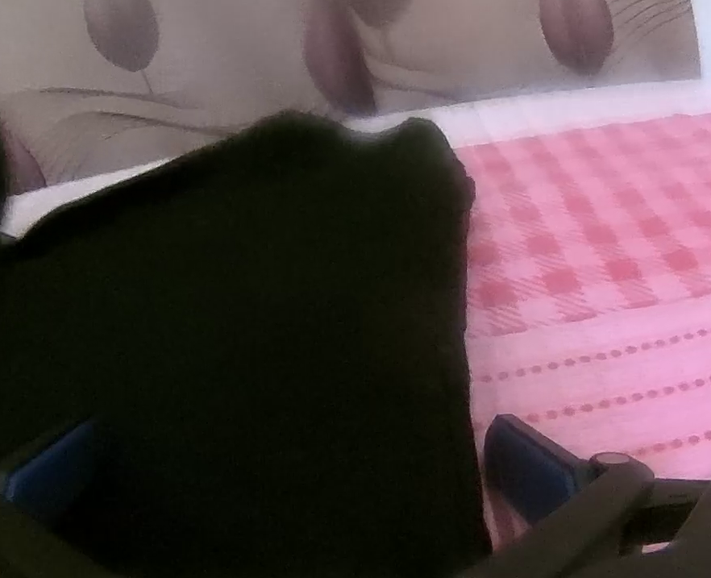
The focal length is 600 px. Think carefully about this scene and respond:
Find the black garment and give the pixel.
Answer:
(217, 322)

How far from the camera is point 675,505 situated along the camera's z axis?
0.263 feet

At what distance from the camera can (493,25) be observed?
35.9cm

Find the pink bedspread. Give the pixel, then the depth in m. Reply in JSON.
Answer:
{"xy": [701, 257], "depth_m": 0.208}

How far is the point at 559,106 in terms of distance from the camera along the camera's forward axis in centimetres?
35.7

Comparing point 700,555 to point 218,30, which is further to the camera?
point 218,30

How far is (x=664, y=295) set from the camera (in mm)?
195

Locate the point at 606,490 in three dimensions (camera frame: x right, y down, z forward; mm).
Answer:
(38, 30, 81)

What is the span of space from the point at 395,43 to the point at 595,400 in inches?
10.67

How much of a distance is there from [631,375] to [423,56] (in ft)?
0.866

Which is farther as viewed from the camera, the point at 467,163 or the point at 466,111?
the point at 466,111

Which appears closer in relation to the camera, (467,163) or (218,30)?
(467,163)

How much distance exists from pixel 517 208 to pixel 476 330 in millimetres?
86

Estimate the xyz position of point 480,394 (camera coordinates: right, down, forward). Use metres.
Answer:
(0.037, 0.031, 0.174)

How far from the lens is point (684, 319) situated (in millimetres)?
183

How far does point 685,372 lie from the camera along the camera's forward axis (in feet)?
0.538

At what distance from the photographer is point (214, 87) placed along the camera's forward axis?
1.290 feet

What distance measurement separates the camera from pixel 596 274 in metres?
0.212
